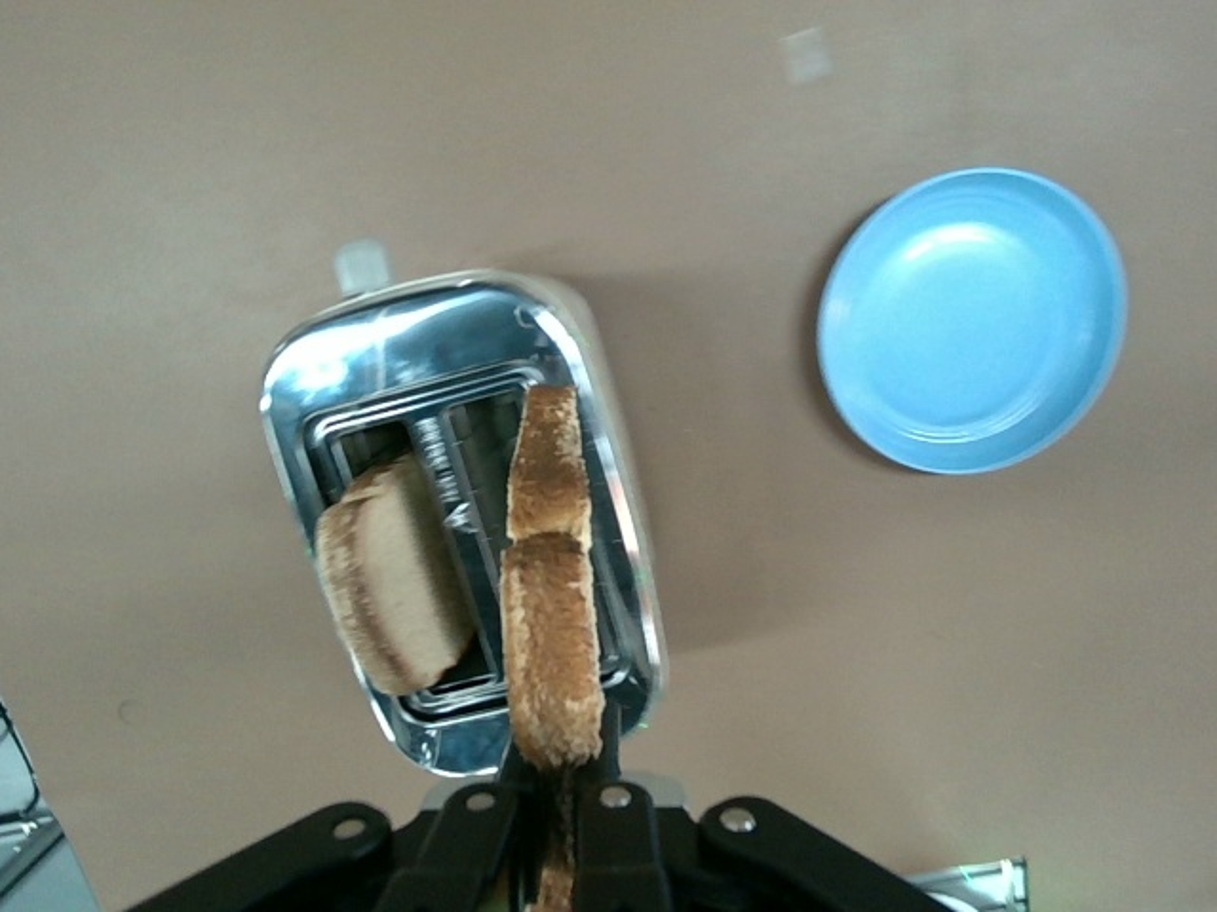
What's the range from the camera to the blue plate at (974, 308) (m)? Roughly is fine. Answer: Roughly 0.49m from the viewpoint.
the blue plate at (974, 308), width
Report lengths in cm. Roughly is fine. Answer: About 20cm.
